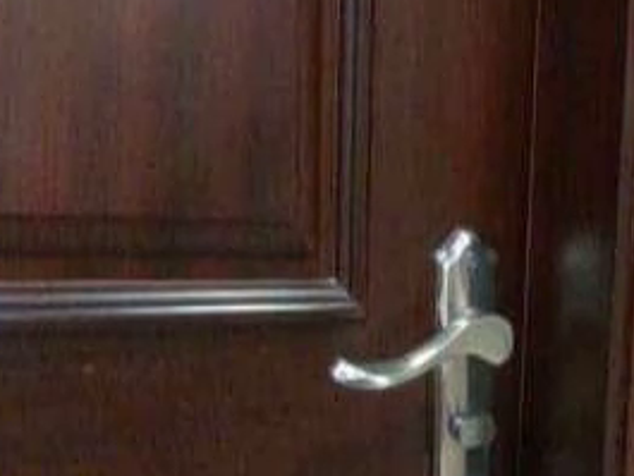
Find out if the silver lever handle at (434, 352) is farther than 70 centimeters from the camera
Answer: No
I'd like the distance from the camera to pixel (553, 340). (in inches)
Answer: 20.3 inches
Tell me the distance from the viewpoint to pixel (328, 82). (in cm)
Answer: 51.1 centimeters
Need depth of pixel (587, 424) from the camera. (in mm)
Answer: 483 millimeters
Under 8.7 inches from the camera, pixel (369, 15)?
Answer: No
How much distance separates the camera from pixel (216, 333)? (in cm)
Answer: 49.7 centimeters
